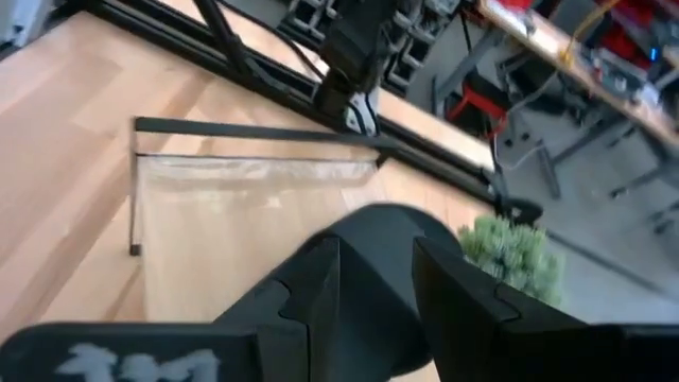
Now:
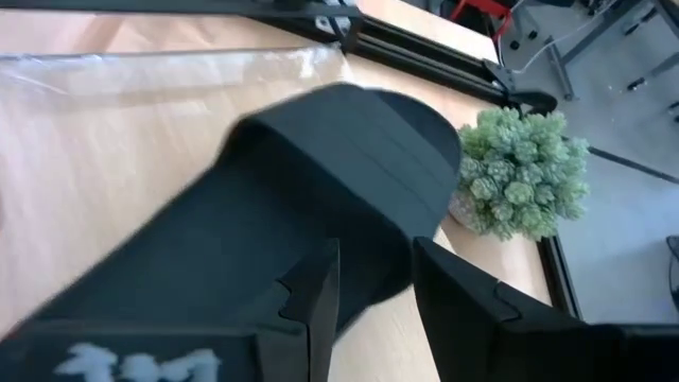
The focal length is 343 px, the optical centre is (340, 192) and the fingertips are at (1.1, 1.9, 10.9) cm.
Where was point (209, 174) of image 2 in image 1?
[287, 263]
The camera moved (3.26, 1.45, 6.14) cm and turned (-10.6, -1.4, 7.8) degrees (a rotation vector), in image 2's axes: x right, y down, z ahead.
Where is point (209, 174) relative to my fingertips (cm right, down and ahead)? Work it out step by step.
In image 1: (287, 263)
Lens distortion: small
Corrected for the turn = (287, 263) rotated by (10.6, 1.4, -7.8) degrees = (302, 204)
Disparity in x = 302 − 209 = 93 px
Pixels from centre = 302 − 340 = -38 px
Depth = (focal length × move right − pixels from centre × move ahead) / disparity = (343 × 3.26 − (-38) × 6.14) / 93 = (1118.18 − (-233.32)) / 93 = 1351.5 / 93 = 14.5 cm
Right of the camera = (x − centre x) × depth / focal length = (209 − 340) × 14.5 / 343 = -5.5 cm
Down from the camera = (y − centre y) × depth / focal length = (174 − 192) × 14.5 / 343 = -0.8 cm
Offset = (right, down, depth) − fingertips = (-5.5, -0.8, 14.5) − (1.1, 1.9, 10.9) = (-6.6, -2.7, 3.6) cm
Between the fingers? no
